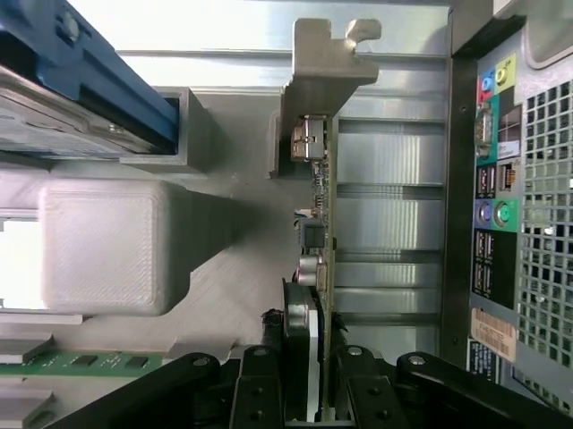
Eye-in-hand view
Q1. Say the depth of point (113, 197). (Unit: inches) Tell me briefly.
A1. Relative to the camera, point (113, 197) sits at a depth of 2.7 inches.

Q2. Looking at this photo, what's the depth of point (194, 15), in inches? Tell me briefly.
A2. The distance between the lens and point (194, 15) is 8.4 inches.

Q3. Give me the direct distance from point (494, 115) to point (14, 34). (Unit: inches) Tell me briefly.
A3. distance from point (494, 115) to point (14, 34) is roughly 7.7 inches

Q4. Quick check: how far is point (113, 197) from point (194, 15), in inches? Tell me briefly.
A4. Measured point to point, point (113, 197) and point (194, 15) are 7.4 inches apart.

